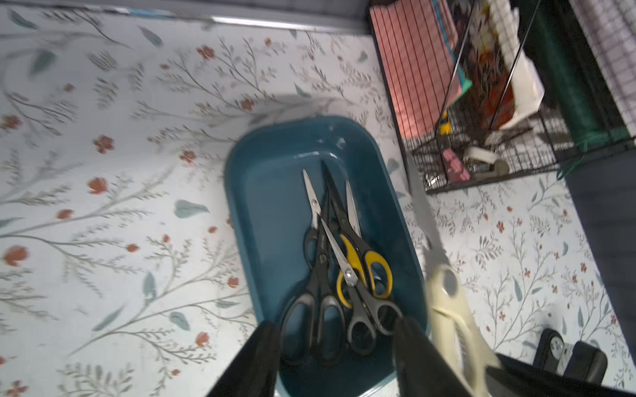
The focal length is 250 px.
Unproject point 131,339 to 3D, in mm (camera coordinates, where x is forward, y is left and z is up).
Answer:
(240, 163, -115)

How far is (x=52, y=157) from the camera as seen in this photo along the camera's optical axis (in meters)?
0.25

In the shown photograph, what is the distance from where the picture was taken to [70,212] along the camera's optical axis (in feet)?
0.80

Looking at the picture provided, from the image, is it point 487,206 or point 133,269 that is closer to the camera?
point 133,269

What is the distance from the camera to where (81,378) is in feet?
0.74

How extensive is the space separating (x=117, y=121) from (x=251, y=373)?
0.966 ft

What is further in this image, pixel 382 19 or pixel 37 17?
pixel 382 19

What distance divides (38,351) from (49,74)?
23.3 centimetres

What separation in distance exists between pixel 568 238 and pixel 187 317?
1.918 feet

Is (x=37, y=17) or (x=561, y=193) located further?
(x=561, y=193)

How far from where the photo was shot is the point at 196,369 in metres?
0.25

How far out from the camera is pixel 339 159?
325 mm

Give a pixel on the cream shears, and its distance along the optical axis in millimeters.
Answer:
(448, 307), 140 millimeters

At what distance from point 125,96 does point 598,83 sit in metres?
0.59

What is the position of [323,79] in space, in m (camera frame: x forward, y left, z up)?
(0.349, -0.009, 0.155)

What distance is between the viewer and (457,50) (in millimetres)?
255

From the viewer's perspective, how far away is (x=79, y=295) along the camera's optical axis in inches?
9.31

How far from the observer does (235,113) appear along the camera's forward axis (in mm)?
305
